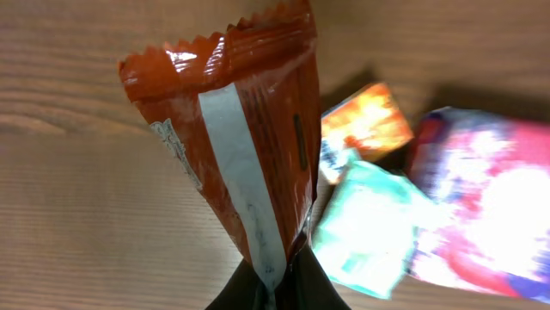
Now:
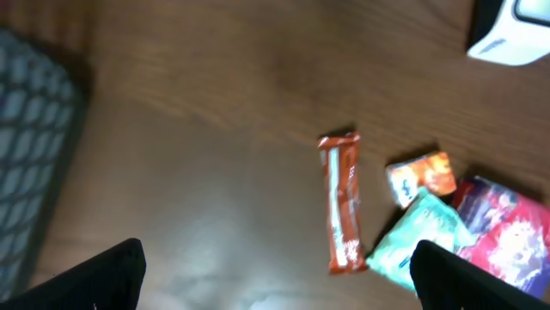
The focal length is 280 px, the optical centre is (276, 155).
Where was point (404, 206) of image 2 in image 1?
[332, 182]
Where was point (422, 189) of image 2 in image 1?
[349, 155]
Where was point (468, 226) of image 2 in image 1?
[430, 195]
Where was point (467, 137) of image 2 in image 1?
[419, 46]
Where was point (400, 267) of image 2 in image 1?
[343, 269]
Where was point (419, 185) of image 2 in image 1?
[347, 147]
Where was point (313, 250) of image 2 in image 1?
[227, 264]
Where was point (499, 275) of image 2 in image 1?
[489, 258]
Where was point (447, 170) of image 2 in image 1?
[390, 111]
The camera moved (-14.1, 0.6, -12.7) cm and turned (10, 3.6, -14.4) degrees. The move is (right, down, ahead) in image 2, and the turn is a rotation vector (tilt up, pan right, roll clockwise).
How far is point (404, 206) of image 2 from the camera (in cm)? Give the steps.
In image 1: (332, 182)
Lens distortion: small
With the camera's turn undone = (332, 182) rotated by (-10, -3.6, 14.4) degrees = (301, 243)
Disparity in x = 301 − 404 = -103 px
Pixels from centre = 301 − 276 = 25 px
Depth = (focal length × move right − pixels from centre × move ahead) ÷ disparity = (280 × (-14.1) − 25 × (-12.7)) ÷ (-103) = (-3948 − (-317.5)) ÷ (-103) = -3630.5 ÷ (-103) = 35.2 cm
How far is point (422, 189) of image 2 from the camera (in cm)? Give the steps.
In image 1: (349, 155)
Lens distortion: small
With the camera's turn undone = (349, 155) rotated by (-10, -3.6, 14.4) degrees = (323, 220)
Disparity in x = 323 − 422 = -99 px
Pixels from centre = 323 − 276 = 47 px
Depth = (focal length × move right − pixels from centre × move ahead) ÷ disparity = (280 × (-14.1) − 47 × (-12.7)) ÷ (-99) = (-3948 − (-596.9)) ÷ (-99) = -3351.1 ÷ (-99) = 33.8 cm
